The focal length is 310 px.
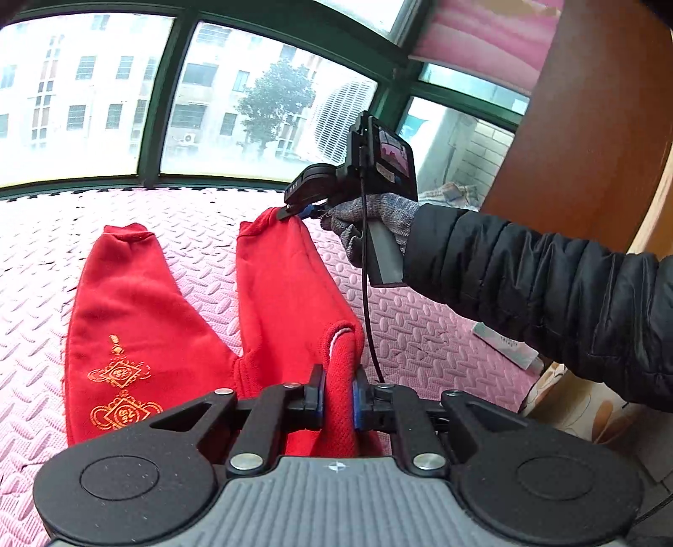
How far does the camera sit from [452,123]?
100.2 cm

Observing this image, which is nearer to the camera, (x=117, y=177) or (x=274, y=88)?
(x=117, y=177)

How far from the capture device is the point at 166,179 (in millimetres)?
615

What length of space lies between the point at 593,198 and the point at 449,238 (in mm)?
408

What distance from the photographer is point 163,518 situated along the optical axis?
39 mm

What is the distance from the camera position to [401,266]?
305 mm

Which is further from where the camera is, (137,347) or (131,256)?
(131,256)

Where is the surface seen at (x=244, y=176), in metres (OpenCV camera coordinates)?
(-0.251, -0.322, 0.765)

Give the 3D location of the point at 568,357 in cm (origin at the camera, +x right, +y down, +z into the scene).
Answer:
(20.2, 5.3, 21.7)

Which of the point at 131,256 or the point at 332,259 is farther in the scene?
the point at 332,259

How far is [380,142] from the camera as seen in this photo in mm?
301

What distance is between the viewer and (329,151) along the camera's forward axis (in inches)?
34.66

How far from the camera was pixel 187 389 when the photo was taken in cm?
24.0

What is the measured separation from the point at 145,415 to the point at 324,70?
85.8cm

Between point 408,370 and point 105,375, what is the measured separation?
13.09 inches

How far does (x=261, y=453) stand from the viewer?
0.06 metres

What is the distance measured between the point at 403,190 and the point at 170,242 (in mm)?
348

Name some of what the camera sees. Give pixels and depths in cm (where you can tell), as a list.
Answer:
- pink foam mat (421,337): 44.6 cm
- wooden panel (589,126)
